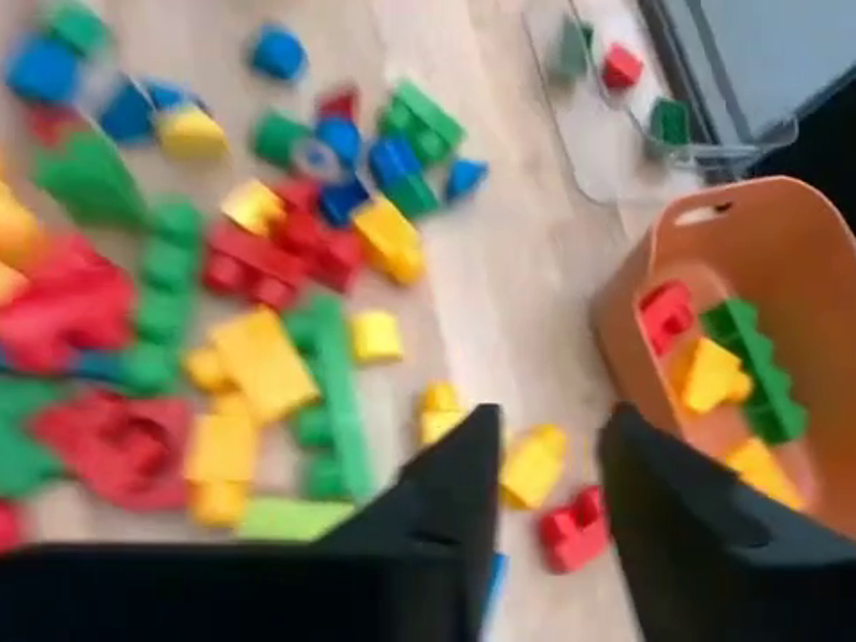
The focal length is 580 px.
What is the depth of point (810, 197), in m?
0.43
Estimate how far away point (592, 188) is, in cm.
52.2
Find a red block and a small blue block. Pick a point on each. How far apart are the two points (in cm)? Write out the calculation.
Red block: at (575, 525), depth ≈ 39.4 cm
Small blue block: at (43, 79), depth ≈ 36.9 cm
Difference in the image plane ≈ 45.5 cm
Depth difference = 39.4 - 36.9 = 2.5 cm
Distance = √(difference in the image plane² + depth difference²) = √(45.5² + 2.5²) = 45.6 cm
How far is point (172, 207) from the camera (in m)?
0.36
